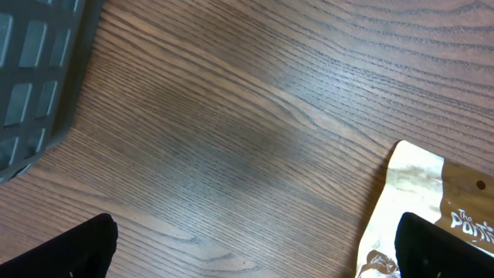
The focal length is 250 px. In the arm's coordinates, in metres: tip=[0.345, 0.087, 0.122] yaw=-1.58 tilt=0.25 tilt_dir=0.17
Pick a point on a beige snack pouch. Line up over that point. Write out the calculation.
Beige snack pouch: at (438, 189)
Spot straight below the gripper: (254, 147)
Error right in the picture: about 0.165 m
Error up in the picture: about -0.036 m
Picture right, in the arm's axes = (cos(yaw), sin(yaw)) = (cos(-1.58), sin(-1.58)) = (-0.009, -1.000)
Picture up, in the arm's axes = (-sin(yaw), cos(yaw)) = (1.000, -0.009)
Move = error right * picture right + error up * picture up = 0.165 * (-0.009, -1.000) + (-0.036) * (1.000, -0.009) = (-0.037, -0.165) m
Goal = tip + move = (0.345, 0.087) + (-0.037, -0.165) = (0.308, -0.078) m
Distance to move = sqrt((-0.037)^2 + (-0.165)^2) = 0.169 m
Already lined up (within 0.02 m)? 0.169 >= 0.02, so no
